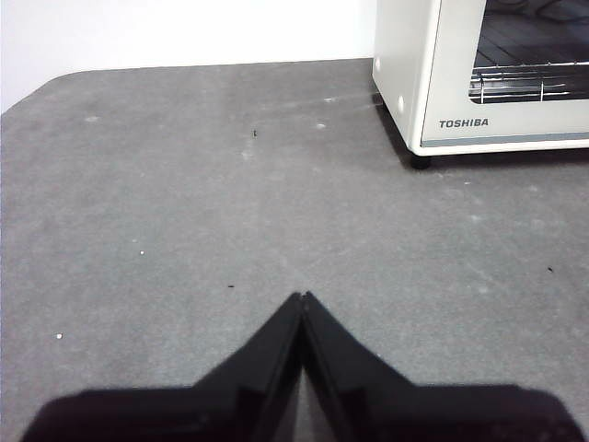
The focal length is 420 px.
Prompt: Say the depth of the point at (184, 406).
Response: 5.4 centimetres

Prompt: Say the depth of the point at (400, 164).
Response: 40.2 centimetres

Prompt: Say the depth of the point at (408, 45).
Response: 36.6 centimetres

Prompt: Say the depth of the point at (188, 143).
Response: 45.8 centimetres

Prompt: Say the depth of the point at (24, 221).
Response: 34.9 centimetres

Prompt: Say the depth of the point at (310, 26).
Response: 65.9 centimetres

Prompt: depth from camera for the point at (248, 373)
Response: 8.3 centimetres

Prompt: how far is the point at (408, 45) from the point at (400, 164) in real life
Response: 10.5 centimetres

